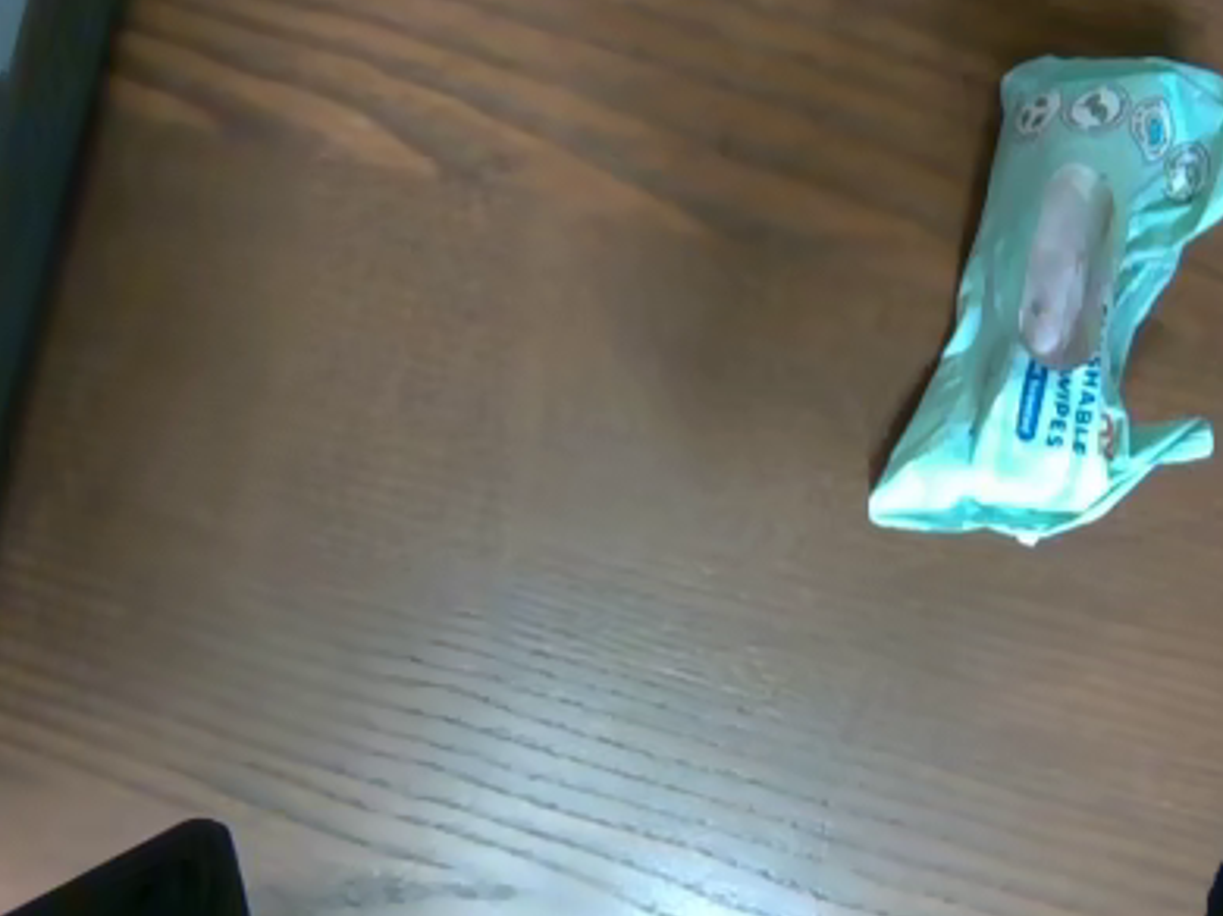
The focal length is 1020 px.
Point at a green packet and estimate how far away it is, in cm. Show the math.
Location: (1139, 145)
Endpoints: (1021, 536), (1171, 64)
Size in the image = √((1171 − 1021)² + (536 − 64)²) = 495 px
Actual size ≈ 11.0 cm
Distance from the camera = focal length × actual size / size in the image = 1020 × 11.0 / 495 = 22.7 cm
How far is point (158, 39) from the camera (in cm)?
26.6
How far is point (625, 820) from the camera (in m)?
0.274
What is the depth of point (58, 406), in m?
0.271
